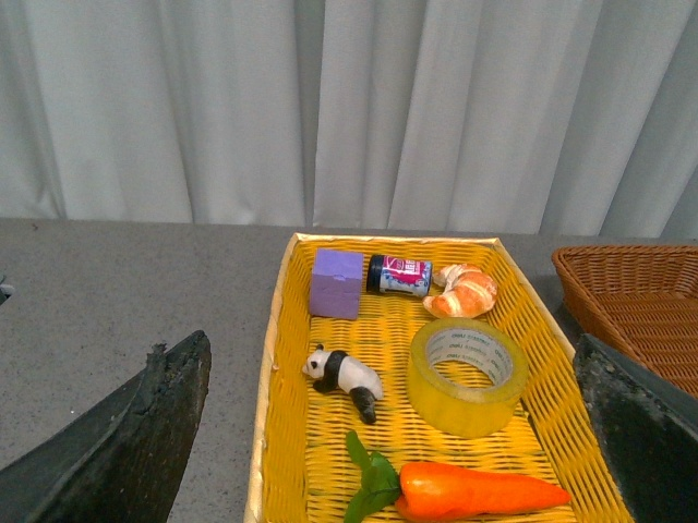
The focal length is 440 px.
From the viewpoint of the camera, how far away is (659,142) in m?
0.688

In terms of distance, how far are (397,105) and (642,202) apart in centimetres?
46.7

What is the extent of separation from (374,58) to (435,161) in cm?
17.3

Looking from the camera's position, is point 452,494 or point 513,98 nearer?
point 452,494

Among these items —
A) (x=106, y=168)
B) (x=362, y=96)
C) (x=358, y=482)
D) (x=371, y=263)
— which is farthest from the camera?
(x=106, y=168)

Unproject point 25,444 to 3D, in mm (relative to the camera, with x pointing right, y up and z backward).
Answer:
(-280, -153, -374)

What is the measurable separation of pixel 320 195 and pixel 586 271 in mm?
399

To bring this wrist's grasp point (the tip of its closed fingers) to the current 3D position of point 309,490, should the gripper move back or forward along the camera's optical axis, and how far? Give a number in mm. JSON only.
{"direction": "forward", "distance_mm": 238}

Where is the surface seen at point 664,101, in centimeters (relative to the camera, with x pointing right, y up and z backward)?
(48.3, 25.4, -65.8)

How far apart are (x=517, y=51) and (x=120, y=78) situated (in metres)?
0.541

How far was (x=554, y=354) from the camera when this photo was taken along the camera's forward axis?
0.424 m

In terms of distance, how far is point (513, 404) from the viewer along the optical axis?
385 millimetres

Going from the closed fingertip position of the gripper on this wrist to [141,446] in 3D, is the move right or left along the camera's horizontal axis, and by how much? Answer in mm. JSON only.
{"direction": "left", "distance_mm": 45}

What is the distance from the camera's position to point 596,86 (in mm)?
647

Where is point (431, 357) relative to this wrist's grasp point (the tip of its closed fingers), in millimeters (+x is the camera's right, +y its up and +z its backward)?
(76, -75, -353)

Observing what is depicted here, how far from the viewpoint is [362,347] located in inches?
19.32

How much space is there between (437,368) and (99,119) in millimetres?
574

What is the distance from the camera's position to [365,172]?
686 mm

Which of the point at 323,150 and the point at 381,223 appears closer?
the point at 323,150

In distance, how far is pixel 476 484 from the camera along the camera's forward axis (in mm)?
325

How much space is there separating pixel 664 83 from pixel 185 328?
0.762m

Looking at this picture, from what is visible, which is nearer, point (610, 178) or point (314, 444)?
point (314, 444)

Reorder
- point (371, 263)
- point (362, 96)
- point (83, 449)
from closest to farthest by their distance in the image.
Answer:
point (83, 449) → point (371, 263) → point (362, 96)

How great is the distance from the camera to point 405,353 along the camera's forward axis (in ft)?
1.593

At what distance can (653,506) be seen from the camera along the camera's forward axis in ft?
0.251

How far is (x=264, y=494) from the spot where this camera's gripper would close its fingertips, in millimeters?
225

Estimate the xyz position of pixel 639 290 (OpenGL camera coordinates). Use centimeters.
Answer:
(40.6, -3.1, -60.0)
